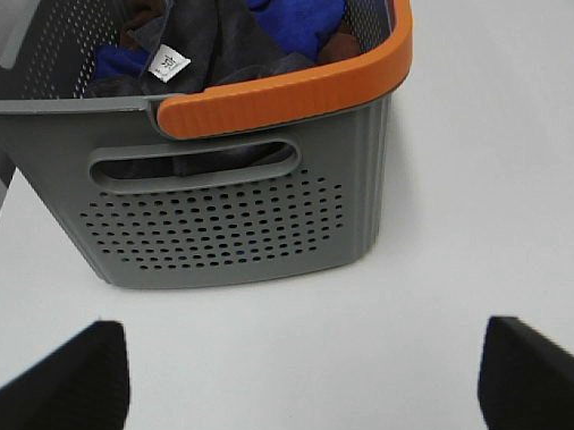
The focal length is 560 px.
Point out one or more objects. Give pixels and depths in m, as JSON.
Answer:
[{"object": "white tabletop", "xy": [487, 191], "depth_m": 0.474}, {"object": "towel", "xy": [201, 26], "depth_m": 0.471}]

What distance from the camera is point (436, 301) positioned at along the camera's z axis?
41.0 cm

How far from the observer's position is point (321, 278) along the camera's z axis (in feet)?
1.420

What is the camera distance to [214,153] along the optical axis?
334mm

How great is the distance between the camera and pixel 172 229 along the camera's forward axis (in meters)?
0.372

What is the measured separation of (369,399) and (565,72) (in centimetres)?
40.5

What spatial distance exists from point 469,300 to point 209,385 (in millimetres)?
195

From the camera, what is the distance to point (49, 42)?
445mm

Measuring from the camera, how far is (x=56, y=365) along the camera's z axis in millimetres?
96

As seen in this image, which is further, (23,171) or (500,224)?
(500,224)

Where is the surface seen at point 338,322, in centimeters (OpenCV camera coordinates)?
(3.8, 7.8, 40.7)

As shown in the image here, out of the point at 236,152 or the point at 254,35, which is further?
the point at 254,35

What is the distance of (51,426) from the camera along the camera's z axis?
8.8 centimetres

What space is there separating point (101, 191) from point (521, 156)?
358mm

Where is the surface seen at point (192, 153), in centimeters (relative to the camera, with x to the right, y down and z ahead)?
(-5.3, -3.4, 31.5)

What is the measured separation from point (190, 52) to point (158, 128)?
0.186 m

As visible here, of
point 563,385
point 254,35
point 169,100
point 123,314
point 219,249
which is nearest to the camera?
point 563,385

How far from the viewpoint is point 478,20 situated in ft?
2.116
